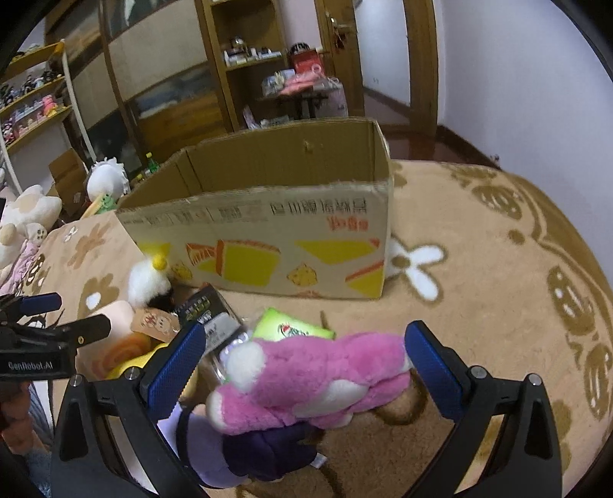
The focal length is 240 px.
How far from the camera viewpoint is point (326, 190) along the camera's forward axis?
12.0cm

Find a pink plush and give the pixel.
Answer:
(321, 379)

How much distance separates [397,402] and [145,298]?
22.9cm

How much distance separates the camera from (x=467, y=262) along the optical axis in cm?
19.0

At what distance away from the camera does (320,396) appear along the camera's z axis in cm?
8.4

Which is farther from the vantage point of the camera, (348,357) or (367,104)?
(367,104)

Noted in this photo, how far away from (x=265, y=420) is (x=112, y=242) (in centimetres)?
45.2

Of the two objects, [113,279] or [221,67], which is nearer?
[113,279]

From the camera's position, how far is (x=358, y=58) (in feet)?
4.080

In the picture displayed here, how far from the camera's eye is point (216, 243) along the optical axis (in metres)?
0.169

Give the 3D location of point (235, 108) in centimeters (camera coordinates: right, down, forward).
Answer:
(-37.6, -78.9, 105.9)

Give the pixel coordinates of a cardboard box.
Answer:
(268, 238)

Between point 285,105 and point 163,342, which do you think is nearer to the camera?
point 163,342

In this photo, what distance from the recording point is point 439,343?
0.079 metres

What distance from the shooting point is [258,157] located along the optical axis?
25.7 cm

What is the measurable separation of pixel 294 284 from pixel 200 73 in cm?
141.1

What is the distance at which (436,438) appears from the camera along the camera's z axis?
10.2cm

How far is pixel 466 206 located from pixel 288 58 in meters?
1.450

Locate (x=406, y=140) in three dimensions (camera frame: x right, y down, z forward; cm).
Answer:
(80.2, -90.5, 159.8)
